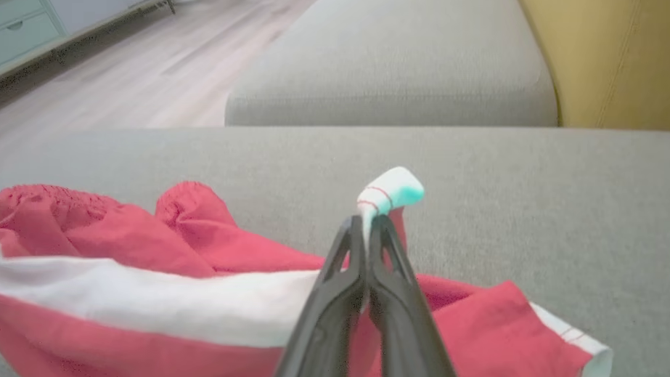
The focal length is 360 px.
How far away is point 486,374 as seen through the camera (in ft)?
0.464

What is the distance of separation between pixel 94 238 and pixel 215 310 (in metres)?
0.135

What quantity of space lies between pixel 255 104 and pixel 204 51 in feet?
5.376

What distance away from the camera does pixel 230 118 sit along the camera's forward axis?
0.648 meters

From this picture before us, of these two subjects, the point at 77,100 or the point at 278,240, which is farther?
the point at 77,100

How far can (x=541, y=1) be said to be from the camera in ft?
2.294

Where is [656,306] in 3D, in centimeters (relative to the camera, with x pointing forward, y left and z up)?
(18.3, -18.3, -6.7)

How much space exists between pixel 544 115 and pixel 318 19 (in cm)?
53.4

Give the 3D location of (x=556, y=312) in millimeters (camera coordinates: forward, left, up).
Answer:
(192, -126, -71)

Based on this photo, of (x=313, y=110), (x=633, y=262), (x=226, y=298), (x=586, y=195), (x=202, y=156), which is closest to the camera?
(x=226, y=298)

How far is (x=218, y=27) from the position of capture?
2385 mm

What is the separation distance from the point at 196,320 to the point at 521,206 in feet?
0.764

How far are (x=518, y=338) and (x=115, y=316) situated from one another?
160 mm

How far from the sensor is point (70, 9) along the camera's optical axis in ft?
7.041

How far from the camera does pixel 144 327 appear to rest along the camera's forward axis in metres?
0.127

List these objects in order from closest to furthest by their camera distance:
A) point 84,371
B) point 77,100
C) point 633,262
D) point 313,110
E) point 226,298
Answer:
1. point 226,298
2. point 84,371
3. point 633,262
4. point 313,110
5. point 77,100

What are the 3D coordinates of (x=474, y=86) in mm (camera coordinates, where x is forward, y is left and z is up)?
(514, -205, 151)

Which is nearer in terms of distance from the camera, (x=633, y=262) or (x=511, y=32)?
(x=633, y=262)

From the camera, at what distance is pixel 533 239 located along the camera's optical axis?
233 mm

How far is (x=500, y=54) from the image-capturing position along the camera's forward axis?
554mm

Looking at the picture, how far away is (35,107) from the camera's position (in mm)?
1790

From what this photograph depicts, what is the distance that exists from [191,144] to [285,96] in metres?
0.203

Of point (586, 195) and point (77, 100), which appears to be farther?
point (77, 100)
